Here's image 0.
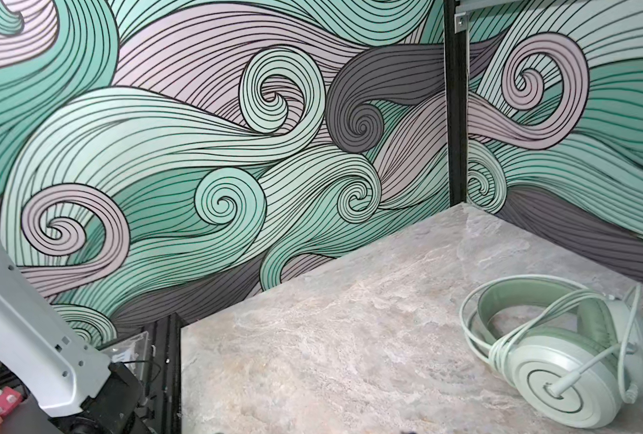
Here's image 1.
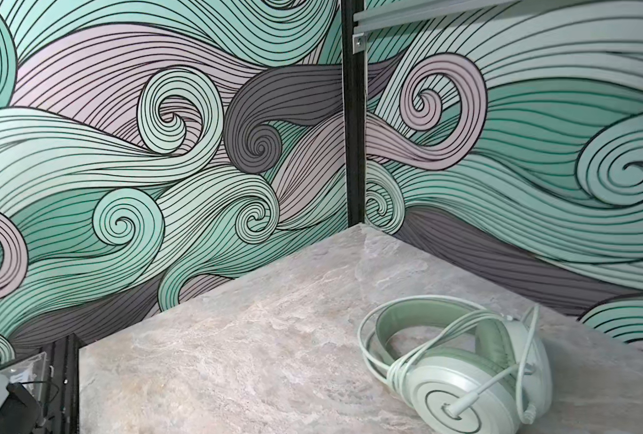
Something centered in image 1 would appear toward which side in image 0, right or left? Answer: Right.
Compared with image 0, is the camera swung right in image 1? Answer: Yes.
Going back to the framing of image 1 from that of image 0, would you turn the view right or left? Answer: Right.
